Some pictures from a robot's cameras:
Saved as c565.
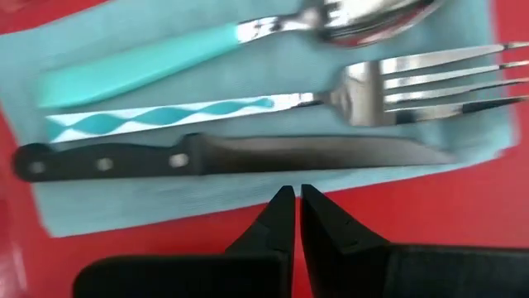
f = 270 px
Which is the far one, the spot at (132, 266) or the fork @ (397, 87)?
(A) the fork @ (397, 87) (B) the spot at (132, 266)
A
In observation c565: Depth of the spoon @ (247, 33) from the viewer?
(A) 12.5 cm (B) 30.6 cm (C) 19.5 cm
A
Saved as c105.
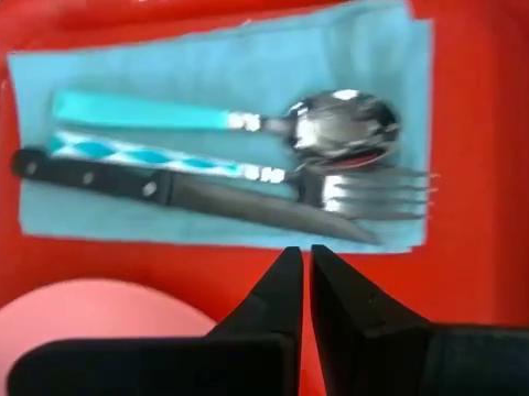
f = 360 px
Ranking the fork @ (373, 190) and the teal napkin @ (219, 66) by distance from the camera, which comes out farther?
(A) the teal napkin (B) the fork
A
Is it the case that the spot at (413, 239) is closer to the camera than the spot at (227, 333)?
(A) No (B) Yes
A
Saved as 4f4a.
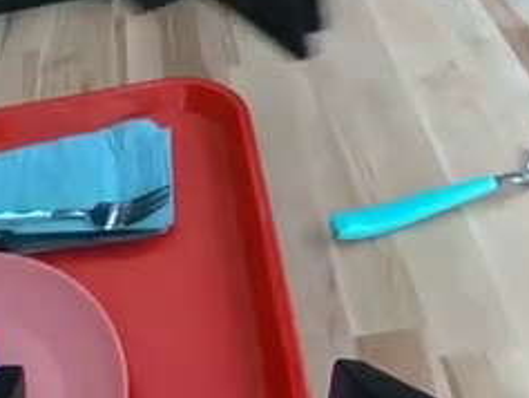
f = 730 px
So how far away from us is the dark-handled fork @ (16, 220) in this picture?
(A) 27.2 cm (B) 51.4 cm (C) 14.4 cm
B
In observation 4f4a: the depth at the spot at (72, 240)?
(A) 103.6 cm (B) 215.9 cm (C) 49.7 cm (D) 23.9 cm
C
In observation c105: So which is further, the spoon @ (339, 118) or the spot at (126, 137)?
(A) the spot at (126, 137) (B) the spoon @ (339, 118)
A
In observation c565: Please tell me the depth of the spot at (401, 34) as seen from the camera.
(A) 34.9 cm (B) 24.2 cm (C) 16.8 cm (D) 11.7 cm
D
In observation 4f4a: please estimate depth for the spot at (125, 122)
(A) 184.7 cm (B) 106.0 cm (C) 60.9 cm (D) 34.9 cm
C
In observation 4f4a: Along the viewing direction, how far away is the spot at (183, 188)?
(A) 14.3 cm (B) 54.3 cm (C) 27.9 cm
B
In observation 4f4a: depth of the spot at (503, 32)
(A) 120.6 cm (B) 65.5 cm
B
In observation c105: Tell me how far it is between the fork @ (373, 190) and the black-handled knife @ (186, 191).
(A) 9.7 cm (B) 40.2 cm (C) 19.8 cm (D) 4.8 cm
A
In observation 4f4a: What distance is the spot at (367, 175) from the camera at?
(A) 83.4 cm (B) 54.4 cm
B
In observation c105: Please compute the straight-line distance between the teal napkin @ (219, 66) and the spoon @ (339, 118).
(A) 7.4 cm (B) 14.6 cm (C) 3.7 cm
A
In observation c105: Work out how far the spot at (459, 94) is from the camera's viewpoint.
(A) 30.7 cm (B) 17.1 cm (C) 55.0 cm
B
